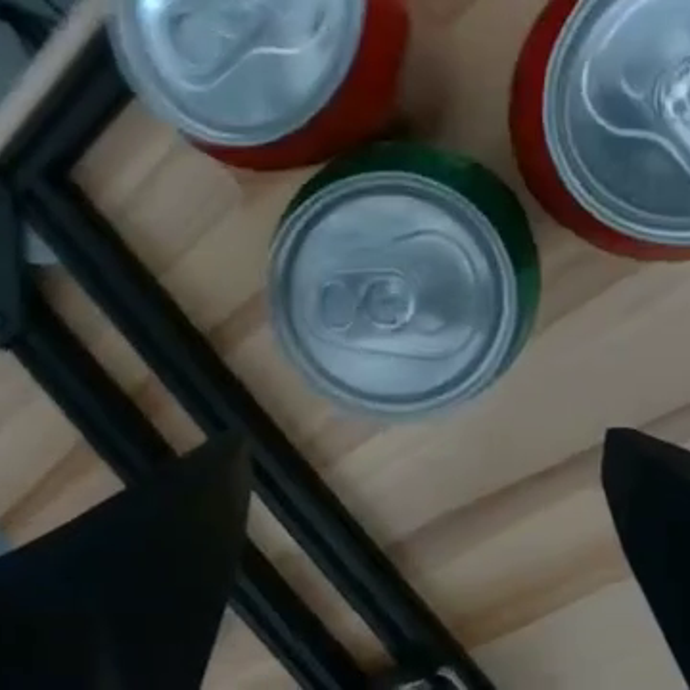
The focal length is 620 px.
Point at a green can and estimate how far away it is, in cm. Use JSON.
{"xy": [405, 257], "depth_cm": 13.0}
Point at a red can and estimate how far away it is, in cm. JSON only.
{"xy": [269, 75], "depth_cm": 12.5}
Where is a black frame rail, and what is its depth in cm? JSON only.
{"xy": [22, 192], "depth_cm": 26.3}
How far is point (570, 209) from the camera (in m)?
0.12
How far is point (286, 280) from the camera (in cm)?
13.7
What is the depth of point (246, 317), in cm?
27.9
